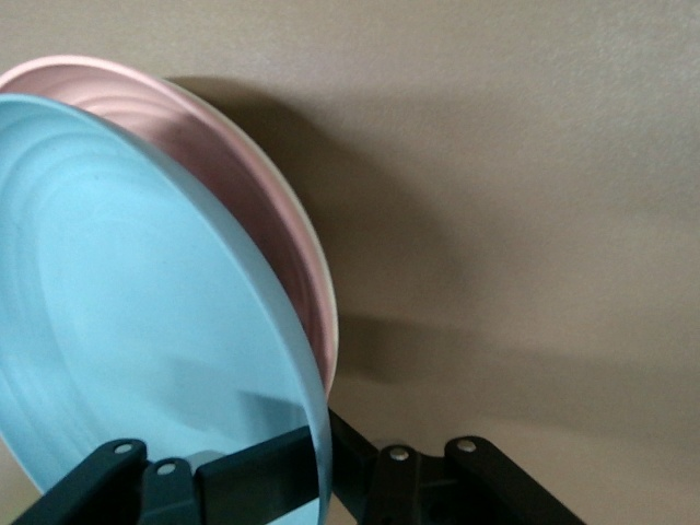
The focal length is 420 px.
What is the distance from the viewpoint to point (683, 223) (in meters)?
0.14

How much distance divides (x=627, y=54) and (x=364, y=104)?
0.09 metres

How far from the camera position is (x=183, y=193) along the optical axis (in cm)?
10.6

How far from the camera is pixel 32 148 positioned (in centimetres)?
14.4

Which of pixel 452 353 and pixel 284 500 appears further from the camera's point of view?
pixel 452 353

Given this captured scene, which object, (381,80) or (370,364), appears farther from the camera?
(370,364)

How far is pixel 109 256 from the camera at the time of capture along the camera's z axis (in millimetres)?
162

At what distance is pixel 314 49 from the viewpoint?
161mm

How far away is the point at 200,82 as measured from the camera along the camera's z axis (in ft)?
0.59

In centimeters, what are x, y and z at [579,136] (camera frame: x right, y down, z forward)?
(7.8, -4.4, 14.4)

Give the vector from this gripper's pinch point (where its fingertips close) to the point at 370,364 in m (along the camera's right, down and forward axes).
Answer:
(0.019, -0.012, 0.037)

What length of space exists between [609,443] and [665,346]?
50mm

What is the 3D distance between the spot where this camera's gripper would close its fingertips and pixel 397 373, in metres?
0.05

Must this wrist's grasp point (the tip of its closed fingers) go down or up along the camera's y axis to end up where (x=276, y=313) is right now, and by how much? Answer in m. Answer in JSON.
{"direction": "up", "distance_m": 0.047}

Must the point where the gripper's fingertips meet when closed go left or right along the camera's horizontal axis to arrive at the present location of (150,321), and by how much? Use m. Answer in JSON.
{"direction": "left", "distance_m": 0.069}

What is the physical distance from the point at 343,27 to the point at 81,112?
0.308ft

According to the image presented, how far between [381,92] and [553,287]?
100 millimetres

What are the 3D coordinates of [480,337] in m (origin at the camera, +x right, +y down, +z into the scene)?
(0.054, 0.031, 0.179)

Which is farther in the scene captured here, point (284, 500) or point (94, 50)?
point (94, 50)

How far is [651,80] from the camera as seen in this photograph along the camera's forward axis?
0.13 metres

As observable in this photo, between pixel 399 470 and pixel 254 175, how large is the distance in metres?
0.10

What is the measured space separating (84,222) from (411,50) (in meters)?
0.14

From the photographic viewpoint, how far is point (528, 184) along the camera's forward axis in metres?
0.15

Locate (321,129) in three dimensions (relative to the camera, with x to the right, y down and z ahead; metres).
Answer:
(-0.013, -0.054, 0.170)

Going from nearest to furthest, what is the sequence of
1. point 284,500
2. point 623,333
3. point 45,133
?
point 284,500, point 45,133, point 623,333

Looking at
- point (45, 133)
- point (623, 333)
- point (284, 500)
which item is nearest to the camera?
point (284, 500)

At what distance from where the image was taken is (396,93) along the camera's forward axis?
158 mm
